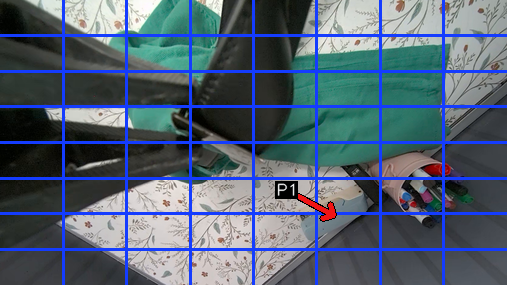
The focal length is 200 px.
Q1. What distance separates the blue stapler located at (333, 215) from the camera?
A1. 41.6 cm.

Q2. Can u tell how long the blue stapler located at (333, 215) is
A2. 14.6 cm.

